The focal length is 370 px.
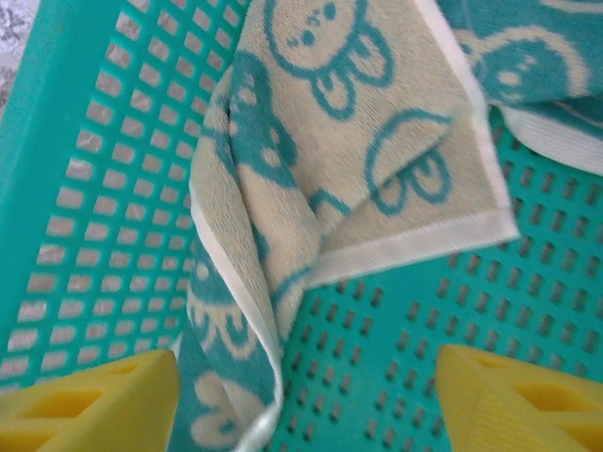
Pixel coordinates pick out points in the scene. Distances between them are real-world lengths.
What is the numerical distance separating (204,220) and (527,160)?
0.475 ft

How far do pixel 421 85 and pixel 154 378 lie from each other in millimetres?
140

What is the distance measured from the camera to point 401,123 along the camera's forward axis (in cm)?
15.8

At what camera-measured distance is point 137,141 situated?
14.1 cm

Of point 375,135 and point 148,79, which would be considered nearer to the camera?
point 148,79

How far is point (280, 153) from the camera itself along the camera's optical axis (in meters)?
0.165

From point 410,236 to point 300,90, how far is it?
8.4cm

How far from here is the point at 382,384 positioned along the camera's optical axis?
6.89 inches

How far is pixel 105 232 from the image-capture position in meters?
0.142

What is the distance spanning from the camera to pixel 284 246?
0.160m

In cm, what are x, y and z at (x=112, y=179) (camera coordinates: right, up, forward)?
(-7.2, 1.8, 13.8)

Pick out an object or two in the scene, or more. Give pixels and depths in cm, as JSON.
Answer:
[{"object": "pale towel", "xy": [358, 141], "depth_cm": 16.1}]

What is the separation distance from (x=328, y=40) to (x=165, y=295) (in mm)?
138

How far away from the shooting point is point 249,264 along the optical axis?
15.4 centimetres

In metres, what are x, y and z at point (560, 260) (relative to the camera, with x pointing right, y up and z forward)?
(0.113, -0.015, 0.159)

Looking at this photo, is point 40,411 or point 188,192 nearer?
point 40,411

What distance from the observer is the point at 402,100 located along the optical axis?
154mm
